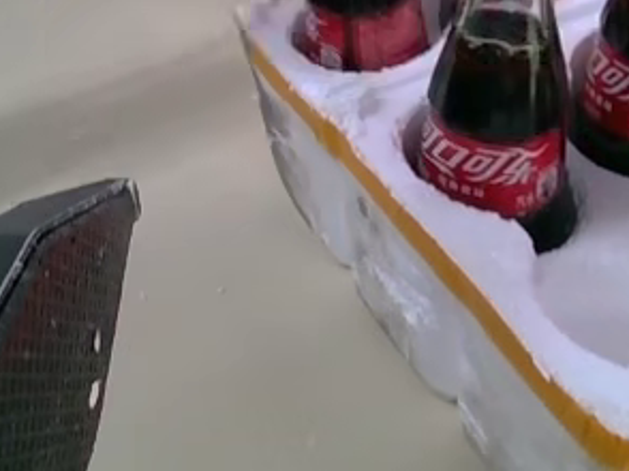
What depth would a depth sensor at the camera report for pixel column 491, row 277? (in centimeters) -> 24.9
What depth would a depth sensor at the camera report for pixel column 448, row 120? (in centimeters) -> 27.4
What depth would a depth sensor at the camera report for pixel column 589, row 452? (in centimeters) -> 22.6
What depth would a depth sensor at the camera report for pixel column 390, row 307? (in centimeters) -> 33.7
